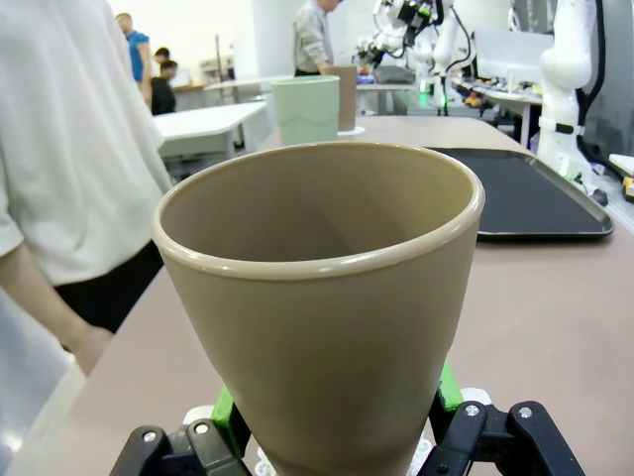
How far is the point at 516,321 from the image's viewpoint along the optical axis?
0.258m

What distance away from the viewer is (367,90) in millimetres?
1962

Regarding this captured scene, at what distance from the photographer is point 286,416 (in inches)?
3.20

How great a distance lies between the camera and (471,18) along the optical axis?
393.8 cm

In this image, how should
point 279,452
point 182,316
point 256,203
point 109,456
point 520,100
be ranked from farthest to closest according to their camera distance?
point 520,100 → point 182,316 → point 109,456 → point 256,203 → point 279,452

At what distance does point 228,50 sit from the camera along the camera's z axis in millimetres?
3983

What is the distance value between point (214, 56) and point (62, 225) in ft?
14.318

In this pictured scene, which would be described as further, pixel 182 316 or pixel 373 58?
pixel 373 58

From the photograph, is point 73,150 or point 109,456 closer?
point 109,456

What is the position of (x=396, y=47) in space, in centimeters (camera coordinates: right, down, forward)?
(49.4, -122.5, 198.0)

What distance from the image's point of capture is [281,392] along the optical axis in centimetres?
7.5

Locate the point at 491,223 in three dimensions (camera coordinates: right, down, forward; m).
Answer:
(0.210, -0.025, 0.399)

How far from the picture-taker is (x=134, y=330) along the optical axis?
0.279 metres

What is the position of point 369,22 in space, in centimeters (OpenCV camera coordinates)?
(70.1, -300.9, 422.8)

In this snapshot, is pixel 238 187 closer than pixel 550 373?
Yes

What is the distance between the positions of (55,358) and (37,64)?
157.8 centimetres

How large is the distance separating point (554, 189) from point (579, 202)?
0.053m

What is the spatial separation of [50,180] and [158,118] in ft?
4.135

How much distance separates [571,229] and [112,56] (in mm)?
754

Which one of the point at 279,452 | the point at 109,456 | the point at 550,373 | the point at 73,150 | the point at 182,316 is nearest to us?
the point at 279,452

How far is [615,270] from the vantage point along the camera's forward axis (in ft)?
0.977

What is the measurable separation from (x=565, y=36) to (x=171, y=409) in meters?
1.045

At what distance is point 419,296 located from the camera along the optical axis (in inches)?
2.52
